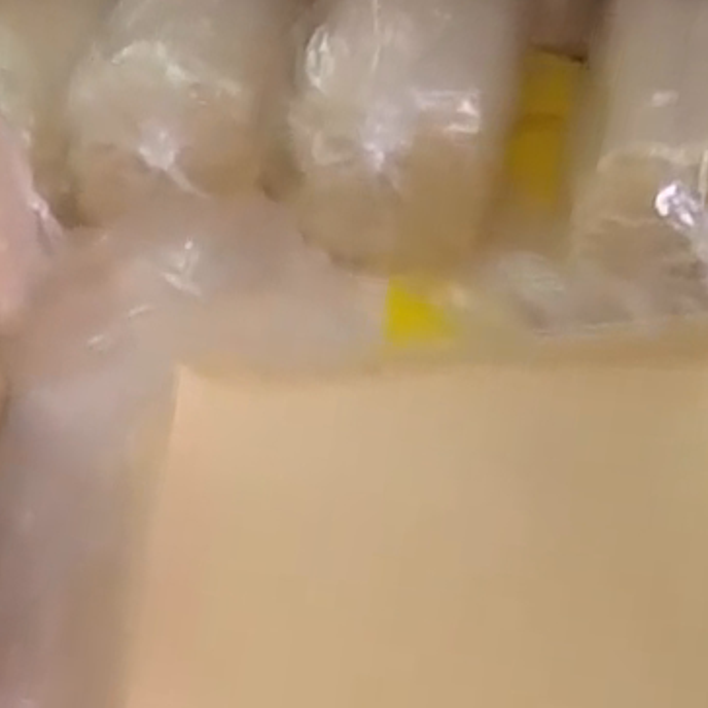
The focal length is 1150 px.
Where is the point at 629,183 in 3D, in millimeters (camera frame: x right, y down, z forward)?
(160, -97, 711)

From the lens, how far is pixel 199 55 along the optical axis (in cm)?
75.0

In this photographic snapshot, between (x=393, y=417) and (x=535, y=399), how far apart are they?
0.08 metres

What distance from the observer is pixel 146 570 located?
59.9 centimetres

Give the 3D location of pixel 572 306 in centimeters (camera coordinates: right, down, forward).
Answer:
(13.1, -2.7, 71.6)

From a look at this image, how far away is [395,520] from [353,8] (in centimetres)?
33.8

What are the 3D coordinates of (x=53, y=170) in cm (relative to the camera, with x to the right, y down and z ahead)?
(-21.3, -12.8, 81.8)

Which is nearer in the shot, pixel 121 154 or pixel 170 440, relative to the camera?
pixel 170 440

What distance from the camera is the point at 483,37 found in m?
0.79

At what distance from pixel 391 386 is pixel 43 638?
0.26m

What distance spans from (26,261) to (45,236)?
0.06 metres

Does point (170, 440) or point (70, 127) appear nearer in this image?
point (170, 440)

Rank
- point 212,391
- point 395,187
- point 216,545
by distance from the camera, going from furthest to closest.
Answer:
point 395,187 → point 212,391 → point 216,545

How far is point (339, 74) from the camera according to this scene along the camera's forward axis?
2.490ft

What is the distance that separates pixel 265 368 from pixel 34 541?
18.5 cm

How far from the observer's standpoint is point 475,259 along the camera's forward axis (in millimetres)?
809

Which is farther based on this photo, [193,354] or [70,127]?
[70,127]

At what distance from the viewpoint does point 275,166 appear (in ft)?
2.62

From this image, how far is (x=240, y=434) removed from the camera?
2.204 ft

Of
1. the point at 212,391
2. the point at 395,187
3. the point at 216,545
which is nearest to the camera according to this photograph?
the point at 216,545

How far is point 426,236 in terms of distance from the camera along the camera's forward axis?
0.79 metres

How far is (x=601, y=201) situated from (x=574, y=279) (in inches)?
1.90

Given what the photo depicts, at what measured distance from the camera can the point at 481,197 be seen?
79.2 centimetres
